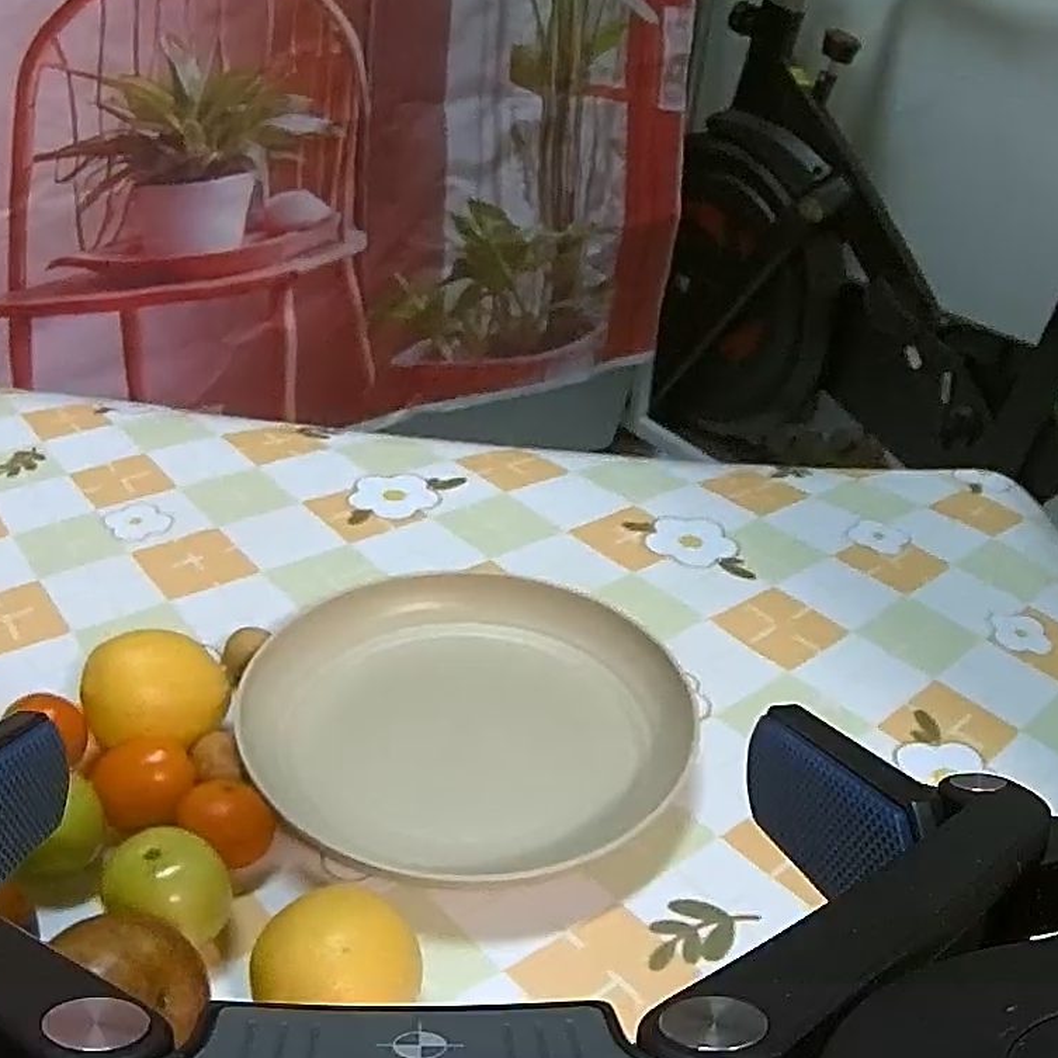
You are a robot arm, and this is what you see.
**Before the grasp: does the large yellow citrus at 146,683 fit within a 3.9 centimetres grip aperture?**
No.

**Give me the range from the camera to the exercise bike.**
139.0 centimetres.

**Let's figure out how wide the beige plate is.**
19.3 centimetres.

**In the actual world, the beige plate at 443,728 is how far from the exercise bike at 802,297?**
114.0 centimetres.

